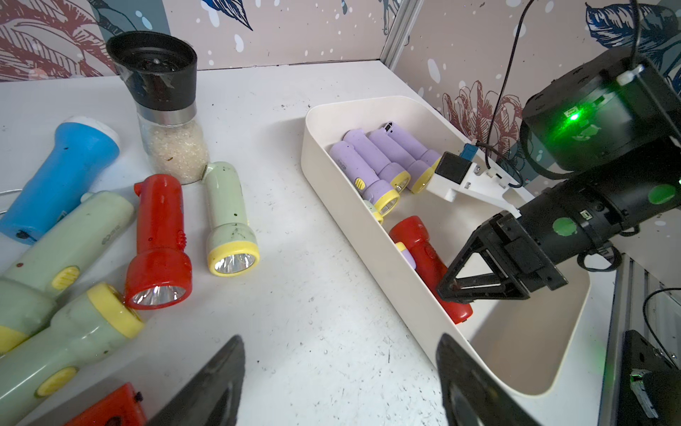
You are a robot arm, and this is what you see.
Which side of the lilac flashlight seen at (377, 191), left or right, should a spoon go if it must sit between the lilac flashlight seen at (377, 191) and the green torch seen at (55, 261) in the picture? Answer: left
Would denying that the lilac flashlight seen at (377, 191) is to the left of the pale green flashlight seen at (232, 250) be a mistake? Answer: no
Approaching the green torch to sweep it apart from the pale green flashlight seen at (232, 250): come at it from the right or left, in camera terms? Answer: right
If the two objects were actually the same size, which would look bigger in the image, the lilac flashlight seen at (377, 191) or the red flashlight seen at (159, 269)? Answer: the red flashlight
If this image loads line by line from the bottom up, which of the green torch or the lilac flashlight seen at (377, 191) appears on screen first? Answer: the green torch
Is it false that the red flashlight seen at (159, 269) sits left of the photo's centre? Answer: no
